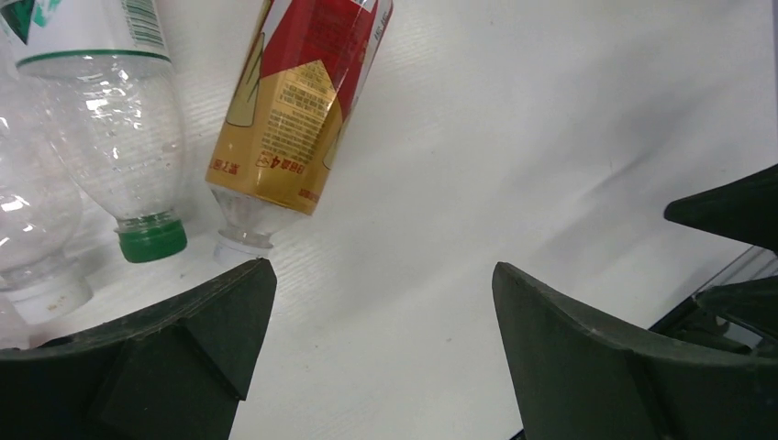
To place a caption next to the bottle at pixel (87, 45) inside the gap between the bottle at pixel (87, 45) and the gripper, should it sit to the right or left of the bottle at pixel (87, 45)?
[A] left
[B] right
[B]
Relative to the white cap at pixel (47, 300), is steering to the left a move away from or toward it?
[A] away from
[B] toward
[B]
If the items were listed from top to bottom as they appear in the image, would the green cap at pixel (150, 245) come after the bottle at pixel (87, 45)?
[A] no
[B] yes
[B]
